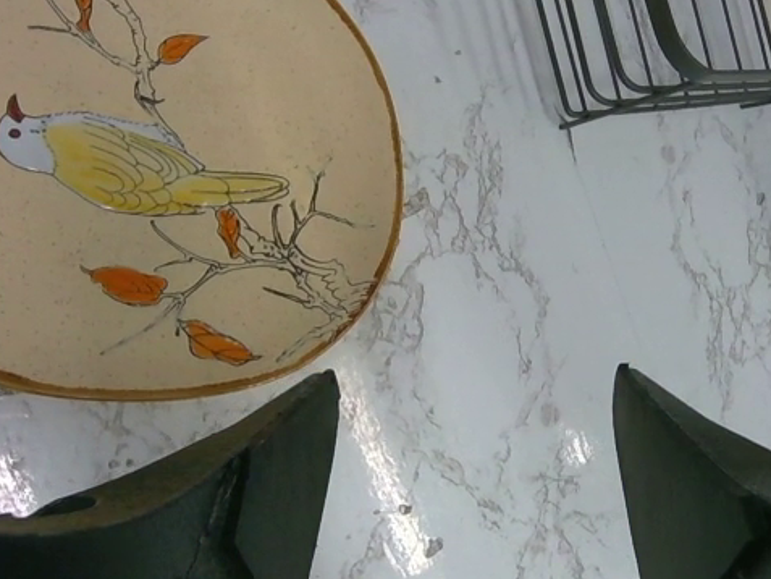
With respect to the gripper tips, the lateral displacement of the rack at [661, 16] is eight centimetres right.
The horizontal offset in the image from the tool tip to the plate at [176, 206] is twelve centimetres left.
